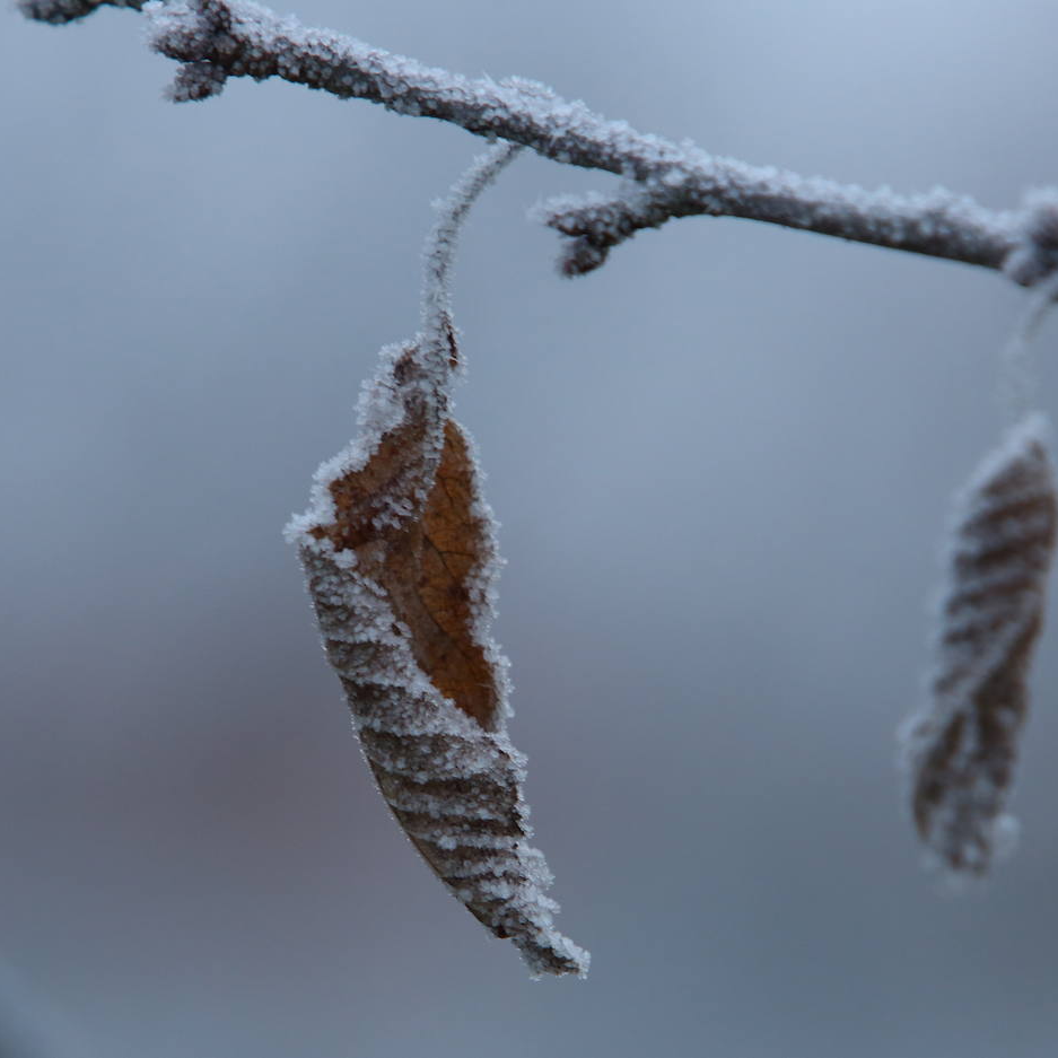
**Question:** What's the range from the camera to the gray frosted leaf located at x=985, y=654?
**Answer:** approximately 13.0 centimetres

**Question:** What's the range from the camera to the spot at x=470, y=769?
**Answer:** approximately 15.7 centimetres

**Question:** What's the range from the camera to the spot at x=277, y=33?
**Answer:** approximately 15.2 centimetres

